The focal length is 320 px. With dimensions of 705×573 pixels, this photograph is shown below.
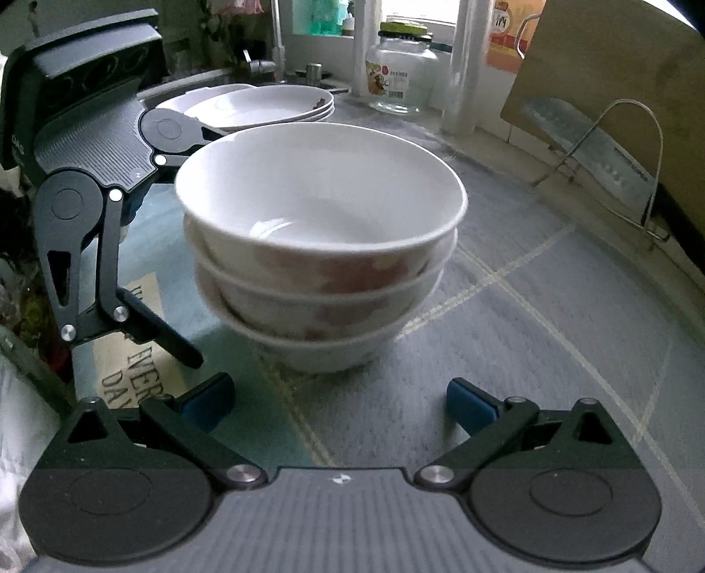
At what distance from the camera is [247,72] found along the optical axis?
579 millimetres

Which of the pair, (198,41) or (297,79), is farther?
(198,41)

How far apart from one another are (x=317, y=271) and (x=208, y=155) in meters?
0.083

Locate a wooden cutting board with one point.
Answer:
(626,79)

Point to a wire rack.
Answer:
(617, 176)

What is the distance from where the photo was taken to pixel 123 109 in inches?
5.47

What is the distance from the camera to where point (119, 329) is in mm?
123

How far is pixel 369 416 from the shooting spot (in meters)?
0.139

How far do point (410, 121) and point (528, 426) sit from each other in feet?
1.466

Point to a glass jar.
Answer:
(403, 73)

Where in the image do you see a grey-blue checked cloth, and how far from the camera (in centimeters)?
(551, 335), 17.1 centimeters

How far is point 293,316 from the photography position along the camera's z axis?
0.100 meters

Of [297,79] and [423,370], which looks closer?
[423,370]

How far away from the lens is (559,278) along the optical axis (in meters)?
0.206

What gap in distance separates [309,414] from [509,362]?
0.353ft

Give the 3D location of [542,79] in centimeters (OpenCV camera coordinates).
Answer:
(22.2, -24.3, 25.1)

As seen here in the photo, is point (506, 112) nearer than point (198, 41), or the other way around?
point (506, 112)

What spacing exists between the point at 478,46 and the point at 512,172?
0.174 meters

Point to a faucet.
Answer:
(276, 49)

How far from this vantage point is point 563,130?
0.823ft

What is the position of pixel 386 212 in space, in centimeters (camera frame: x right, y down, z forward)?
(2.2, -4.2, 15.7)

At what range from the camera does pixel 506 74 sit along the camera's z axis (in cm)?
34.0
